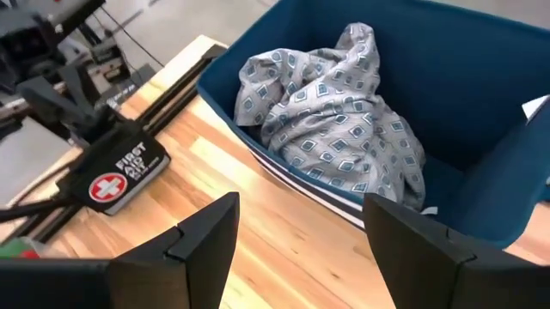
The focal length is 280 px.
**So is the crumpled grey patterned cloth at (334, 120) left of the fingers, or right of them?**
right

